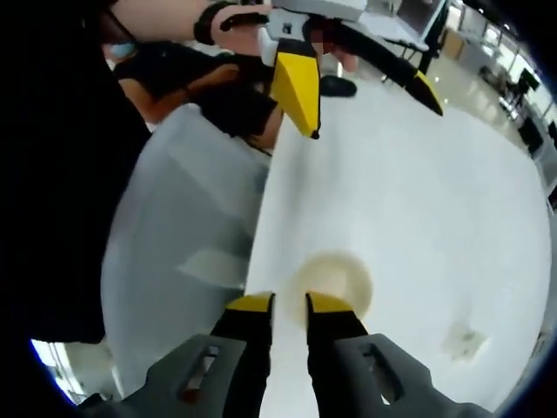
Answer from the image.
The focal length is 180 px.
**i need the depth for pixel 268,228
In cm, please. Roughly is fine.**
Pixel 268,228 lies at roughly 27 centimetres from the camera.

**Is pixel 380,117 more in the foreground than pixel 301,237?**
no

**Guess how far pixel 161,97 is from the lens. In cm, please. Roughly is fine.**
The distance between the lens and pixel 161,97 is 47 centimetres.

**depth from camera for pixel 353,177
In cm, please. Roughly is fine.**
The camera depth at pixel 353,177 is 28 centimetres.

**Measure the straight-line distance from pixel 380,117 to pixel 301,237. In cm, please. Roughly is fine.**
The distance separating pixel 380,117 and pixel 301,237 is roughly 29 centimetres.

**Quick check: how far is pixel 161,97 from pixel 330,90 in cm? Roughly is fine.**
Taking depth into account, pixel 161,97 and pixel 330,90 are 61 centimetres apart.

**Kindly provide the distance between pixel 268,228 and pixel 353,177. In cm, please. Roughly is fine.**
The direct distance between pixel 268,228 and pixel 353,177 works out to 16 centimetres.

